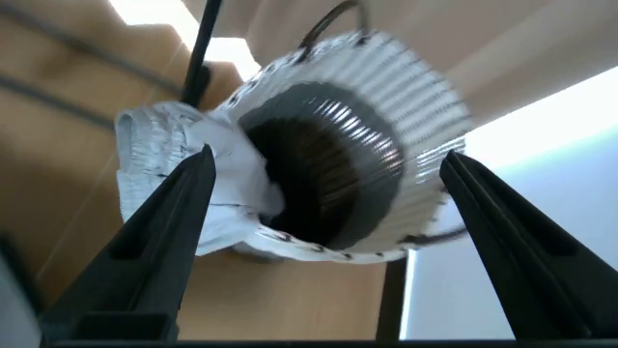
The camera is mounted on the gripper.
The surface at 54,102 and the surface at 97,167 sit about 15.2 cm from each other.
The surface at 22,256 and the surface at 64,134 sit about 23.7 cm from each other.
The surface at 118,69 and the surface at 28,114 sit about 19.1 cm from each other.
Given the surface at 22,256 and the surface at 118,69, the farther one from the lens is the surface at 118,69.
From the viewpoint of this photo, the surface at 64,134 is 61.8 cm away.
